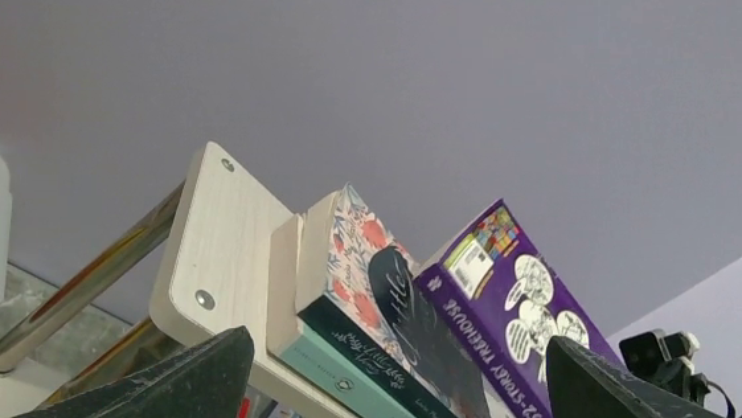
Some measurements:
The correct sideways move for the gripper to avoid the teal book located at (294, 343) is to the right.
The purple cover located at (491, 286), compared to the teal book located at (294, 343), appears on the right side in the image.
